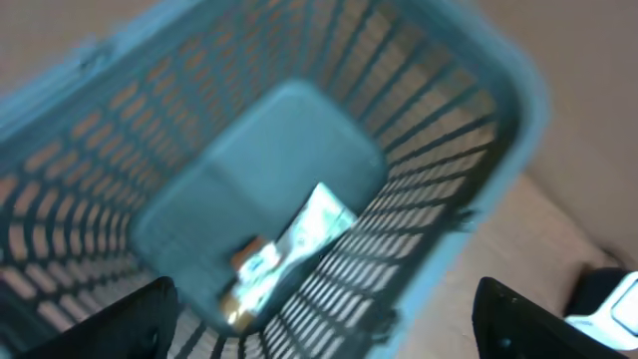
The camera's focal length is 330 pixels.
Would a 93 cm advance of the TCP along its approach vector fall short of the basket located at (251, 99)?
Nope.
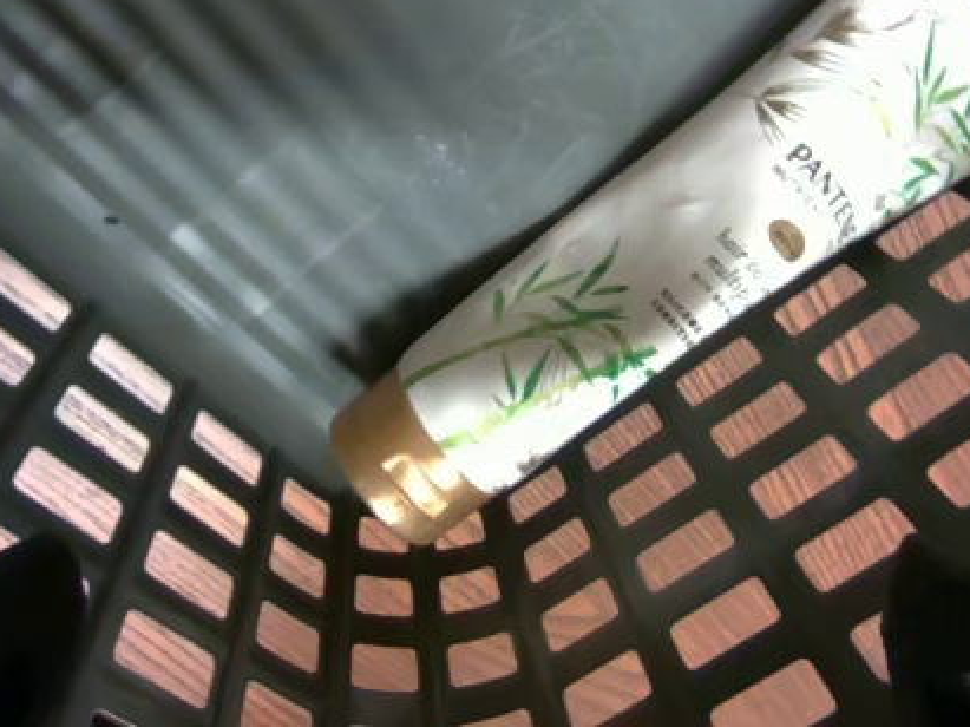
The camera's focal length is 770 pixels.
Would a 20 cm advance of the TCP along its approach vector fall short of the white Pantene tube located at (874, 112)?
Nope.
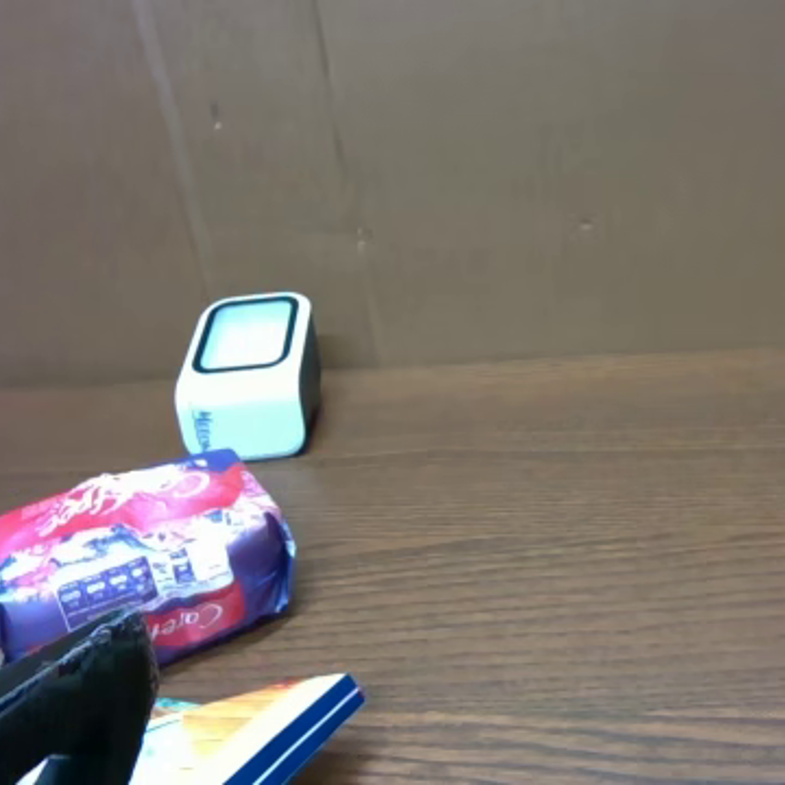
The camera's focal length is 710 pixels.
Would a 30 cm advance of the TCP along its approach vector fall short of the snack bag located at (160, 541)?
Nope.
